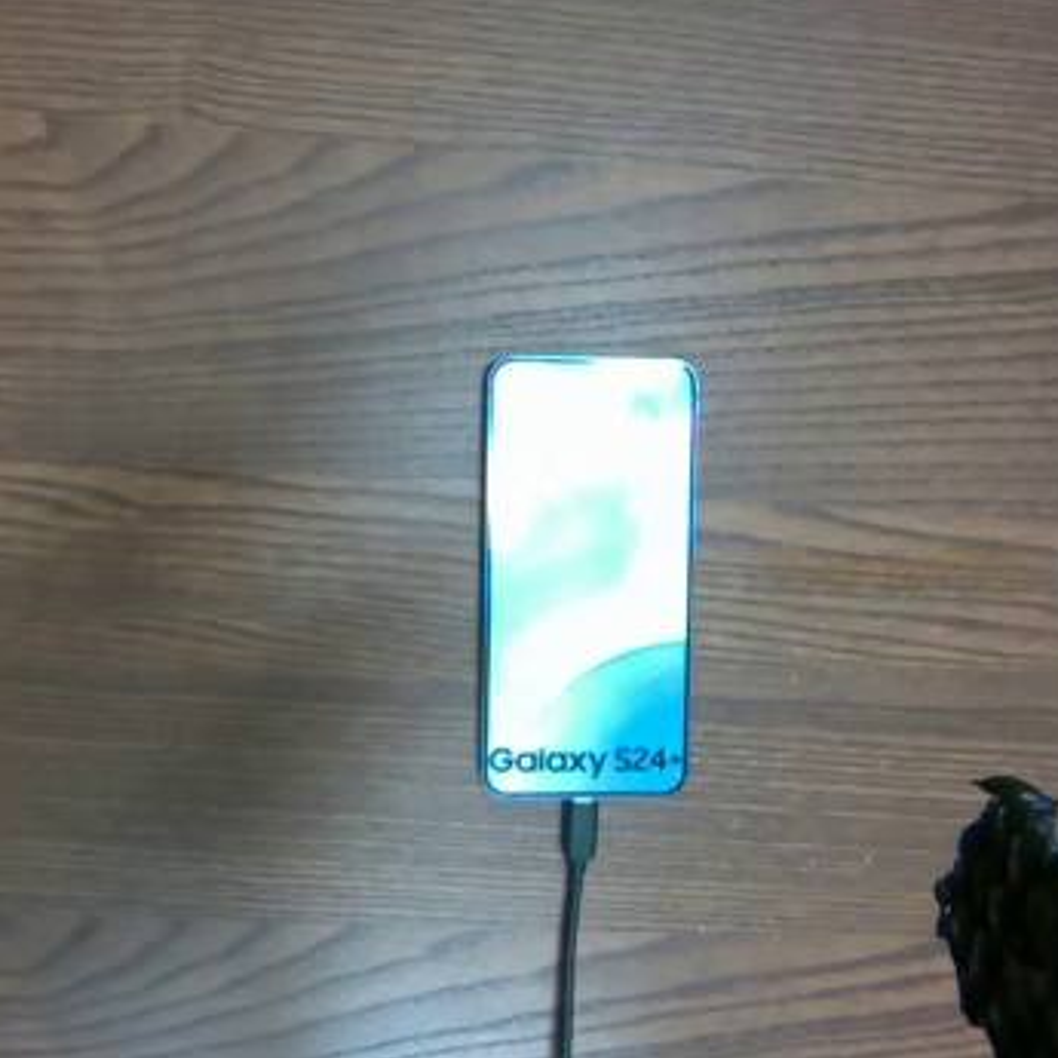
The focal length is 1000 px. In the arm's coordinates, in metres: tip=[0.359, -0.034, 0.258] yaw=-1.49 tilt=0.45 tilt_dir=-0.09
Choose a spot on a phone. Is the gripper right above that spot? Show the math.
Phone: at (593, 418)
Spot straight below the gripper: (351, 594)
Gap right in the picture ≈ 0.084 m
Gap up in the picture ≈ 0.064 m
Picture right, in the arm's axes = (cos(yaw), sin(yaw)) = (cos(-1.49), sin(-1.49)) = (0.081, -0.997)
Picture up, in the arm's axes = (-sin(yaw), cos(yaw)) = (0.997, 0.081)
Move = gap right * picture right + gap up * picture up = 0.084 * (0.081, -0.997) + 0.064 * (0.997, 0.081) = (0.071, -0.079) m
Goal = tip + move = (0.359, -0.034) + (0.071, -0.079) = (0.430, -0.113) m
Length of the move = sqrt(0.071^2 + (-0.079)^2) = 0.106 m
Lined up (within 0.02 m)? 0.106 >= 0.02, so no
